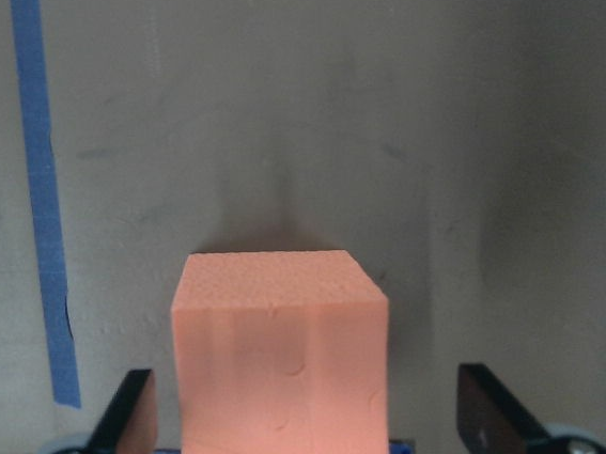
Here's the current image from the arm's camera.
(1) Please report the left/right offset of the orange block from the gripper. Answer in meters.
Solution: left 0.008
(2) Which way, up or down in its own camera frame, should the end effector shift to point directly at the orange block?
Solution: up
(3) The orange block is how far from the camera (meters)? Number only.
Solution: 0.132
